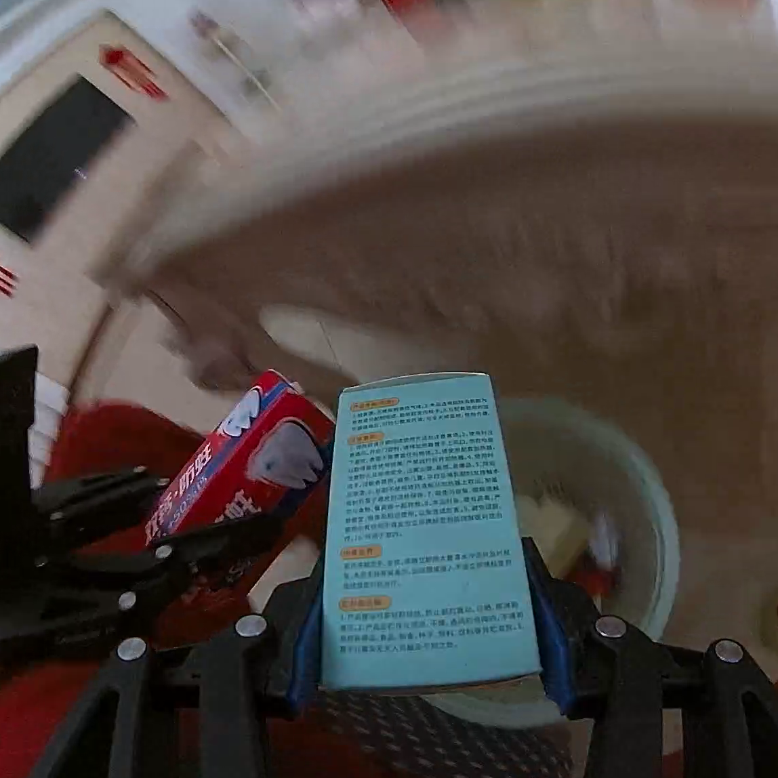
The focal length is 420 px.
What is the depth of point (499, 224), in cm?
18.3
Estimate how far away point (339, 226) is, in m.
0.213
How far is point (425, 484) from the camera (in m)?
0.101
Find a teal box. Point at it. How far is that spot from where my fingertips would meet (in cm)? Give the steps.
Where the fingertips would meet: pixel (435, 555), depth ≈ 12.9 cm
Teal box: pixel (425, 588), depth ≈ 8.5 cm
Forward = object depth - fingertip depth = 8.5 - 12.9 = -4.4 cm
Right of the fingertips ≈ -0.2 cm
Down from the fingertips ≈ -0.5 cm
Distance = sqrt(forward^2 + right^2 + down^2) = sqrt((-4.4)^2 + (-0.2)^2 + (-0.5)^2) = 4.4 cm
